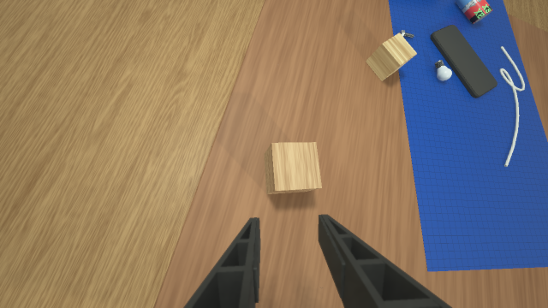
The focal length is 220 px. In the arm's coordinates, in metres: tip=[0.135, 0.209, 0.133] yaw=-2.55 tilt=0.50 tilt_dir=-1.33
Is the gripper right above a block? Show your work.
Block: pixel (292, 168)
Spot straight below the gripper: (253, 217)
Gap right in the image ≈ 0.037 m
Gap up in the image ≈ 0.051 m
Image right, in the arm's axes = (cos(yaw), sin(yaw)) = (cos(-2.55), sin(-2.55)) = (-0.830, -0.558)
Image up, in the arm's axes = (-sin(yaw), cos(yaw)) = (0.558, -0.830)
Move = gap right · image right + gap up · image up = 0.037 · (-0.830, -0.558) + 0.051 · (0.558, -0.830) = (-0.002, -0.063) m
Goal = tip + move = (0.135, 0.209) + (-0.002, -0.063) = (0.133, 0.146) m
Distance to move = √((-0.002)² + (-0.063)²) = 0.063 m
Lined up (within 0.02 m)? 0.063 ≥ 0.02, so no
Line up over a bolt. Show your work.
Bolt: pixel (406, 35)
Spot straight below the gripper: (253, 217)
Gap right in the image ≈ 0.280 m
Gap up in the image ≈ 0.302 m
Image right, in the arm's axes = (cos(yaw), sin(yaw)) = (cos(-2.55), sin(-2.55)) = (-0.830, -0.558)
Image up, in the arm's axes = (-sin(yaw), cos(yaw)) = (0.558, -0.830)
Move = gap right · image right + gap up · image up = 0.280 · (-0.830, -0.558) + 0.302 · (0.558, -0.830) = (-0.064, -0.407) m
Goal = tip + move = (0.135, 0.209) + (-0.064, -0.407) = (0.071, -0.198) m
Distance to move = √((-0.064)² + (-0.407)²) = 0.412 m
Lined up to begin with (within 0.02 m)? 0.412 ≥ 0.02, so no
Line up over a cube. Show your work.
Cube: pixel (390, 57)
Spot straight below the gripper: (253, 217)
Gap right in the image ≈ 0.205 m
Gap up in the image ≈ 0.221 m
Image right, in the arm's axes = (cos(yaw), sin(yaw)) = (cos(-2.55), sin(-2.55)) = (-0.830, -0.558)
Image up, in the arm's axes = (-sin(yaw), cos(yaw)) = (0.558, -0.830)
Move = gap right · image right + gap up · image up = 0.205 · (-0.830, -0.558) + 0.221 · (0.558, -0.830) = (-0.047, -0.298) m
Goal = tip + move = (0.135, 0.209) + (-0.047, -0.298) = (0.088, -0.089) m
Distance to move = √((-0.047)² + (-0.298)²) = 0.302 m
Lined up to begin with (within 0.02 m)? 0.302 ≥ 0.02, so no
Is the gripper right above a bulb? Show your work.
Bulb: pixel (442, 71)
Spot straight below the gripper: (253, 217)
Gap right in the image ≈ 0.328 m
Gap up in the image ≈ 0.224 m
Image right, in the arm's axes = (cos(yaw), sin(yaw)) = (cos(-2.55), sin(-2.55)) = (-0.830, -0.558)
Image up, in the arm's axes = (-sin(yaw), cos(yaw)) = (0.558, -0.830)
Move = gap right · image right + gap up · image up = 0.328 · (-0.830, -0.558) + 0.224 · (0.558, -0.830) = (-0.147, -0.369) m
Goal = tip + move = (0.135, 0.209) + (-0.147, -0.369) = (-0.012, -0.160) m
Distance to move = √((-0.147)² + (-0.369)²) = 0.397 m
Lined up (within 0.02 m)? 0.397 ≥ 0.02, so no
